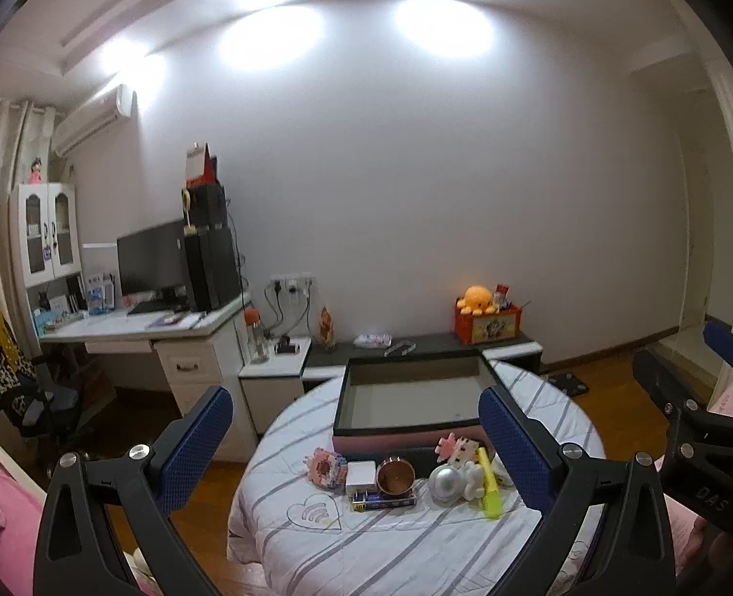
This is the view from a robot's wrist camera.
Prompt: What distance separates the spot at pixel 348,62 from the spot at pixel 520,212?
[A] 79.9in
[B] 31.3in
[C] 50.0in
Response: C

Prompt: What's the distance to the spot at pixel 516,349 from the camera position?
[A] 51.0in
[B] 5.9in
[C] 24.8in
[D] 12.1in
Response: A

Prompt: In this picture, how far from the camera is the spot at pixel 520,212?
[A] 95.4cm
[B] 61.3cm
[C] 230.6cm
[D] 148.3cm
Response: D

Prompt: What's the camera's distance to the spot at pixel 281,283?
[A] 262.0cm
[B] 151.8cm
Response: B

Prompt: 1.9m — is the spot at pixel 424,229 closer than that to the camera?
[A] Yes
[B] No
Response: A

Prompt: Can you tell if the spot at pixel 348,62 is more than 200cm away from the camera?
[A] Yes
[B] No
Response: B

